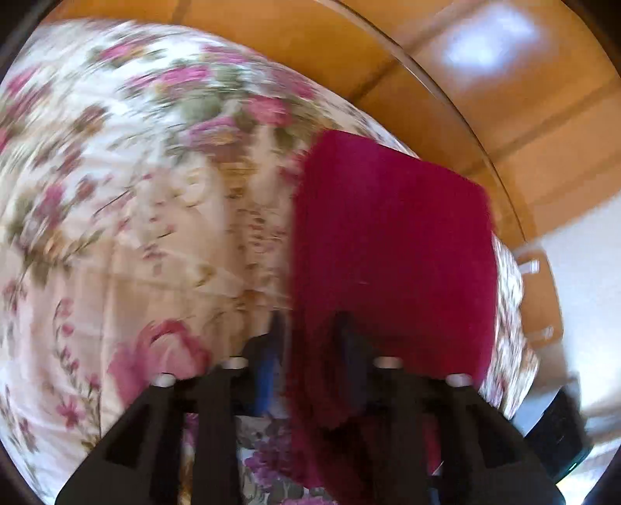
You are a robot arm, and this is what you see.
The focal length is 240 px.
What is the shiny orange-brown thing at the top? It is a glossy, panelled surface with darker lines across it.
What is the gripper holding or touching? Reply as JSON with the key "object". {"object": "dark red cloth"}
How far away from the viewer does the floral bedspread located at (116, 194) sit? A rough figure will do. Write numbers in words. Ten centimetres.
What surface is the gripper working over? A pale cloth with pink flowers
